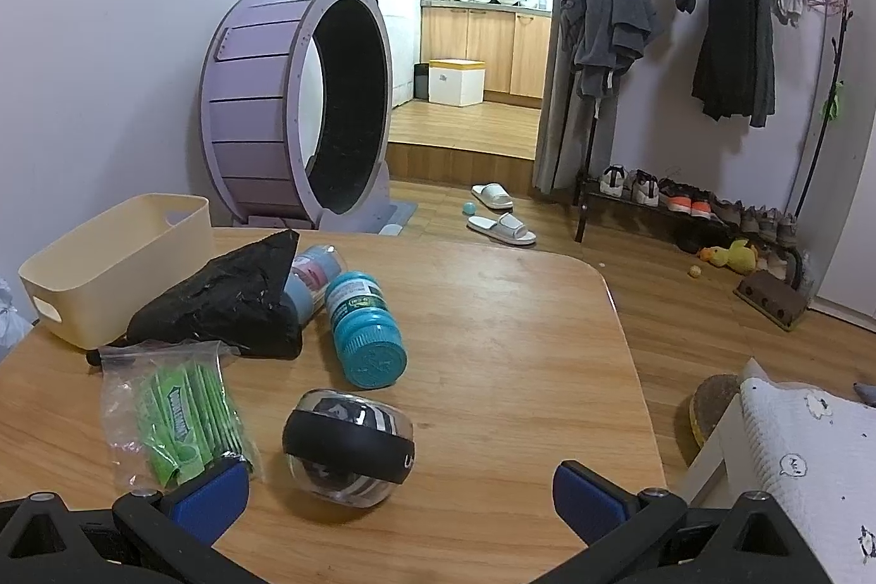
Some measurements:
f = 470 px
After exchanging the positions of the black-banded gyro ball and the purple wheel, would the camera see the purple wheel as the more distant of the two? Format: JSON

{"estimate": "no"}

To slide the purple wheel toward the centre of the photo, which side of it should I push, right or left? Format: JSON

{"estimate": "left"}

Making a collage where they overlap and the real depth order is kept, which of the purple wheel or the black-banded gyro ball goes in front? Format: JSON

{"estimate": "the black-banded gyro ball"}

